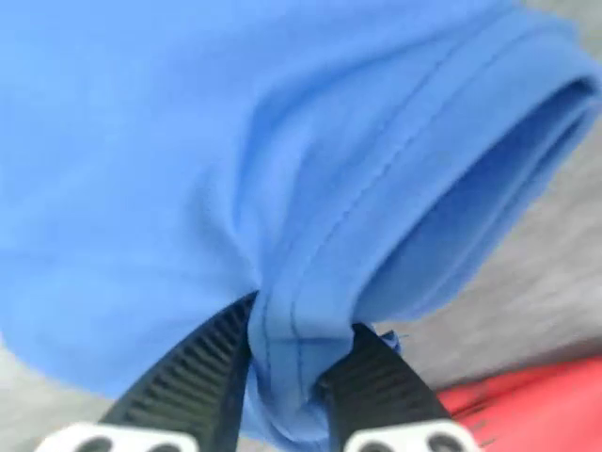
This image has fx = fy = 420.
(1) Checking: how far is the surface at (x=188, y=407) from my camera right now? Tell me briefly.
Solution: 82 mm.
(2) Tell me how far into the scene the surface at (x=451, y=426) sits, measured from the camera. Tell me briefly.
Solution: Around 77 mm.
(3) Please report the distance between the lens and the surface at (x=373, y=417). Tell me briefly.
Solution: Close to 81 mm.
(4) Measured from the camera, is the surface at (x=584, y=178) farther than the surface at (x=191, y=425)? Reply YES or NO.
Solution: YES.
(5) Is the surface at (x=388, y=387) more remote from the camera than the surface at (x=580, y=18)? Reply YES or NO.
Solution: NO.
